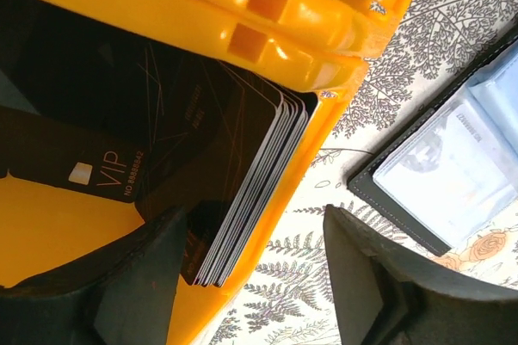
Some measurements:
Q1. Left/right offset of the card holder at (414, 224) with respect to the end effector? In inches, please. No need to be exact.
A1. 4 in right

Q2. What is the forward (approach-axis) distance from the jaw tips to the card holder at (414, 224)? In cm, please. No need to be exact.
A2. 4 cm

